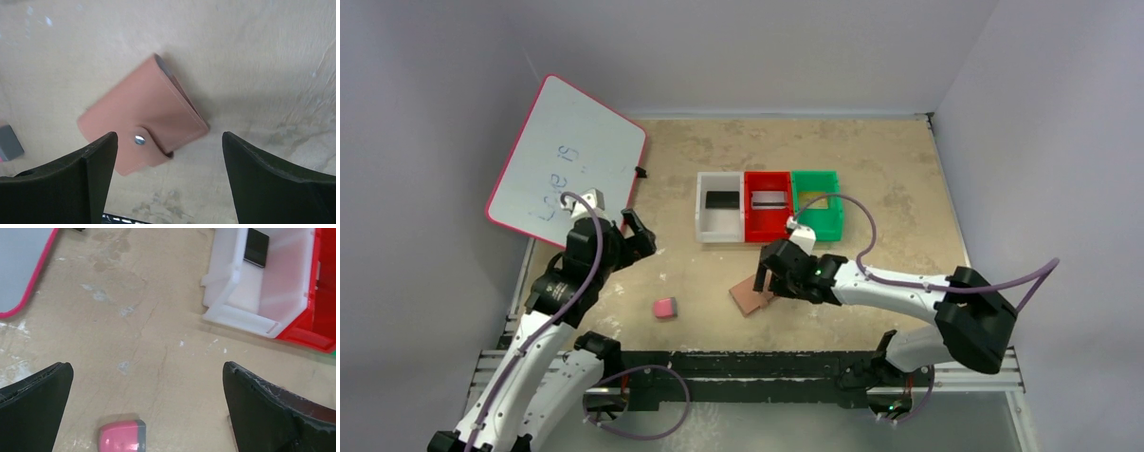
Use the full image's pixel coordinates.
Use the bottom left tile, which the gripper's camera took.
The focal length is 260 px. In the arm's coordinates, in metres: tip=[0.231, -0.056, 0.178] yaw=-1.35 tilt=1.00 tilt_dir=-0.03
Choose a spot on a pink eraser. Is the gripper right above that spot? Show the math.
Pink eraser: pixel (122, 444)
Going straight down, the gripper lands at: (100, 360)
Error right in the image ≈ 0.026 m
Error up in the image ≈ -0.092 m
Image right, in the arm's axes = (cos(yaw), sin(yaw)) = (cos(-1.35), sin(-1.35)) = (0.219, -0.976)
Image up, in the arm's axes = (-sin(yaw), cos(yaw)) = (0.976, 0.219)
Move = error right × image right + error up × image up = 0.026 × (0.219, -0.976) + (-0.092) × (0.976, 0.219) = (-0.084, -0.046) m
Goal = tip + move = (0.231, -0.056) + (-0.084, -0.046) = (0.147, -0.102) m
Distance to move = √((-0.084)² + (-0.046)²) = 0.096 m
Lined up (within 0.02 m)? 0.096 ≥ 0.02, so no
